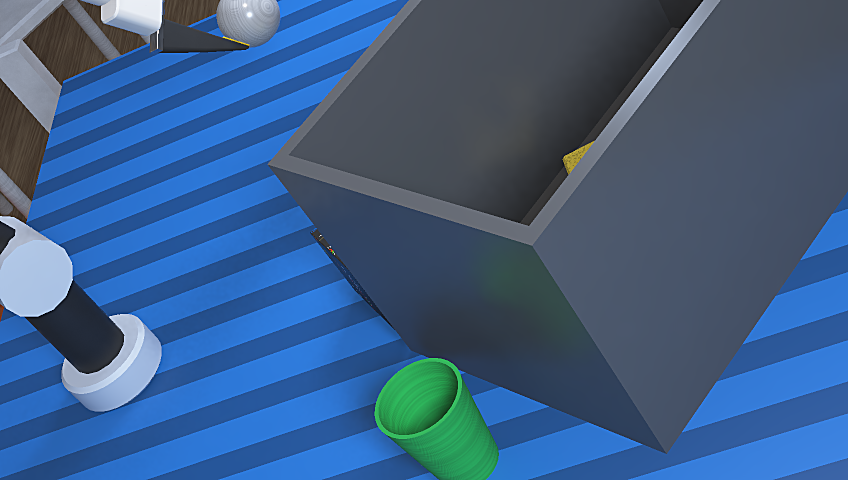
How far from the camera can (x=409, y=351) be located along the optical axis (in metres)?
1.234

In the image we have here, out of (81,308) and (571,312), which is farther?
(81,308)

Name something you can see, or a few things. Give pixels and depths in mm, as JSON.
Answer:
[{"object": "cup", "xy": [426, 403], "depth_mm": 1119}]

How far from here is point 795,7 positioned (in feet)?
3.400

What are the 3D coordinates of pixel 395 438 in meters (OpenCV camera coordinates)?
(-0.019, 0.135, 1.062)

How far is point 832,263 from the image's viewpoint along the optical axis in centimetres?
109.1

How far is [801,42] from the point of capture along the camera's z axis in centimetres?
104.9

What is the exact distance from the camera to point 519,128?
124.4 cm

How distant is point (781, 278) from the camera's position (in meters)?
1.096

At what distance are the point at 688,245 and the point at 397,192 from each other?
192mm

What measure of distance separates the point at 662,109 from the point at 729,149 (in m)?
0.079

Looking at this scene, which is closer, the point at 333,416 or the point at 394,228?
the point at 394,228

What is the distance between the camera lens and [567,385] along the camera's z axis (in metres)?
1.066

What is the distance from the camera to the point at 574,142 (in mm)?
1292

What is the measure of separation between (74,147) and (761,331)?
0.887 m

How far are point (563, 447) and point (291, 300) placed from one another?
0.342 m

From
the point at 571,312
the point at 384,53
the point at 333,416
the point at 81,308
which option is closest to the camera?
the point at 571,312

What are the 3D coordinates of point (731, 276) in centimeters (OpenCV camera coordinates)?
(20.8, 2.5, 105.4)
